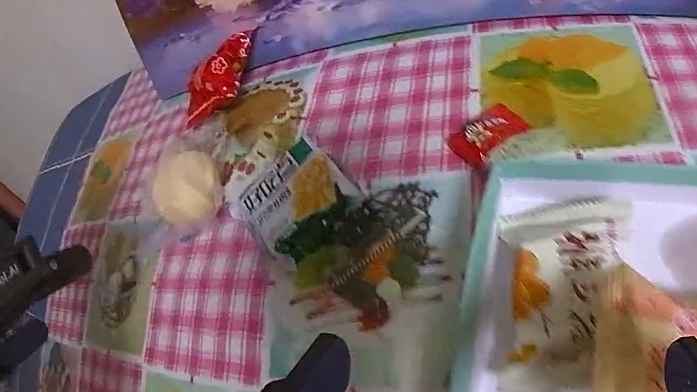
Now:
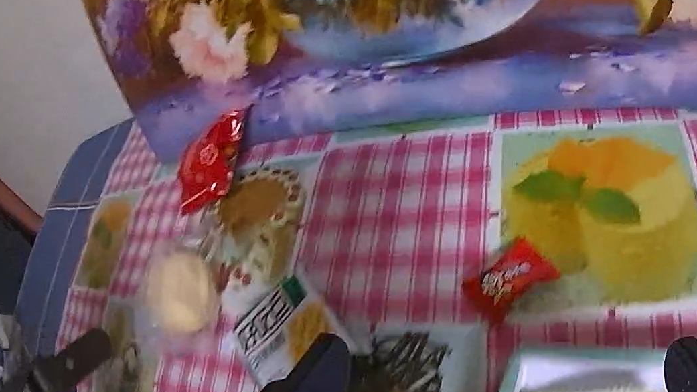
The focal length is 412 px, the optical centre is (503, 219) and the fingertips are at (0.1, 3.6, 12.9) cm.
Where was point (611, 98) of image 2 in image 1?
[571, 5]
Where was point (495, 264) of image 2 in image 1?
[476, 121]
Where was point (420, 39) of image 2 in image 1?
out of view
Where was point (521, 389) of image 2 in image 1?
[501, 213]
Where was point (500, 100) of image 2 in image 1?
[477, 8]
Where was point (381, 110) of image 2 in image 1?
[375, 22]
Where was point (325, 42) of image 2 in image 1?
out of view
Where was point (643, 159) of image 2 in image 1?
[600, 48]
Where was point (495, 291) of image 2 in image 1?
[477, 136]
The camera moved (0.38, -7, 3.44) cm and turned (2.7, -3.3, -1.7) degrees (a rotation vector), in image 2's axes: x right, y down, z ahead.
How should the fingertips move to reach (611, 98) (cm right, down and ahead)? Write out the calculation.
Same point in image 1: (571, 5)
Lens distortion: too large to triangulate
Depth by eye ≈ 24.9 cm
Right of the camera ≈ 6.9 cm
Down from the camera ≈ -7.8 cm
Offset = (right, down, depth) - fingertips = (6.9, -7.8, 24.9) - (0.1, 3.6, 12.9) = (6.8, -11.4, 12.0) cm
Between the fingers? no
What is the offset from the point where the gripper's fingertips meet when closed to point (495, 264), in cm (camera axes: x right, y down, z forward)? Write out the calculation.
Same point in image 1: (476, 121)
Lens distortion: small
Corrected for the turn = (476, 121) rotated by (-2.7, 3.3, 1.7) degrees = (503, 141)
Parallax in y = 141 - 264 = -123 px
Pixels from centre = 141 - 219 = -78 px
Depth = (focal length * move down - pixels from centre * move ahead) / parallax = (412 * (-7) - (-78) * 3.44) / (-123) = (-2884 - (-268.32)) / (-123) = -2615.68 / (-123) = 21.3 cm
Right of the camera = (x - centre x) * depth / focal length = (495 - 503) * 21.3 / 412 = -0.4 cm
Down from the camera = (y - centre y) * depth / focal length = (264 - 219) * 21.3 / 412 = 2.3 cm
Offset = (right, down, depth) - fingertips = (-0.4, 2.3, 21.3) - (0.1, 3.6, 12.9) = (-0.5, -1.3, 8.4) cm
Between the fingers? no
